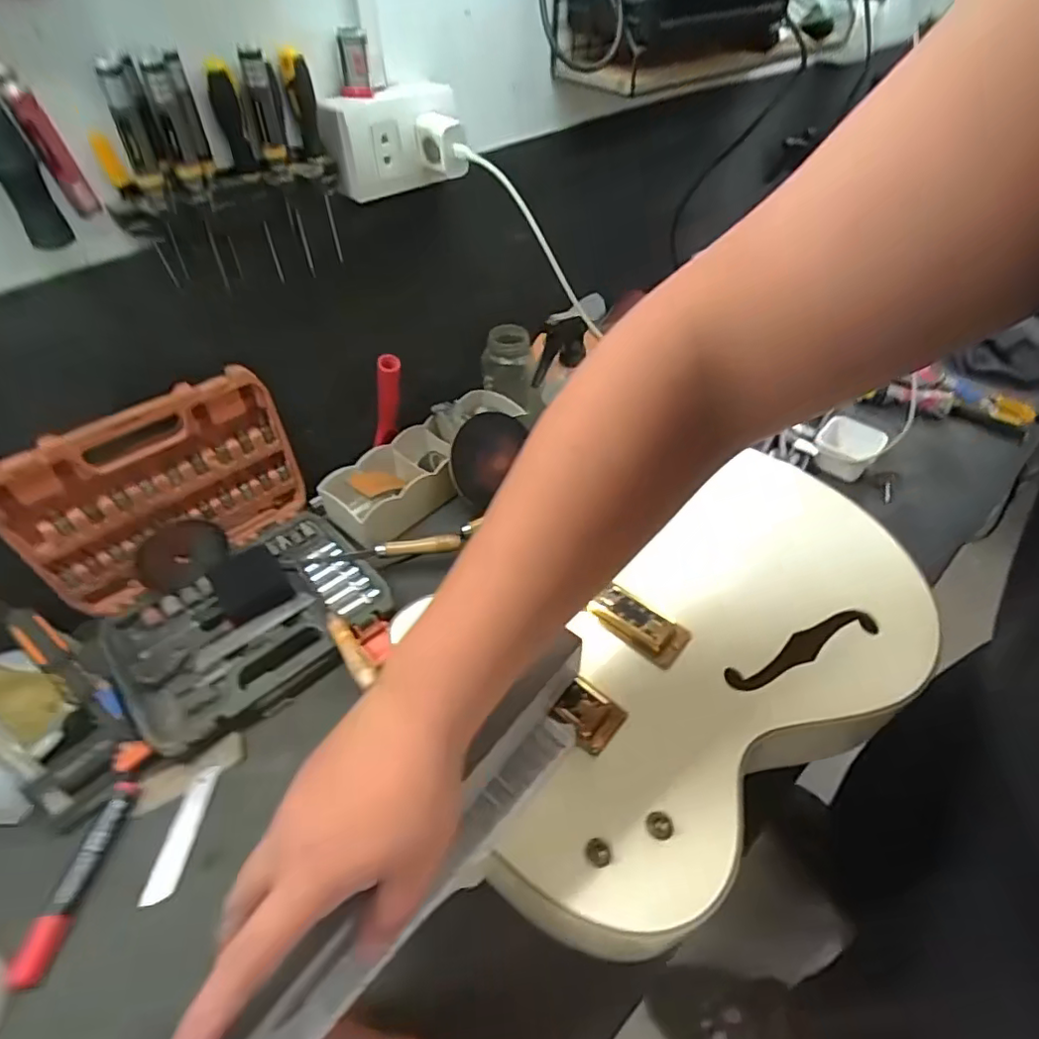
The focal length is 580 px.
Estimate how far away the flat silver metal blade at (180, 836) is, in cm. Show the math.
Opposite edges: (212, 767), (151, 907)
Physical span ≈ 12.7 cm
Span in pixels = √((212 - 151)² + (907 - 767)²) = 153 px
Distance = focal length × physical span / span in pixels = 580 × 12.7 / 153 = 48.1 cm
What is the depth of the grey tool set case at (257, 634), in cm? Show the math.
Opposite edges: (121, 707), (371, 567)
Physical span ≈ 29.5 cm
Span in pixels = √((371 - 121)² + (707 - 567)²) = 287 px
Distance = focal length × physical span / span in pixels = 580 × 29.5 / 287 = 59.6 cm
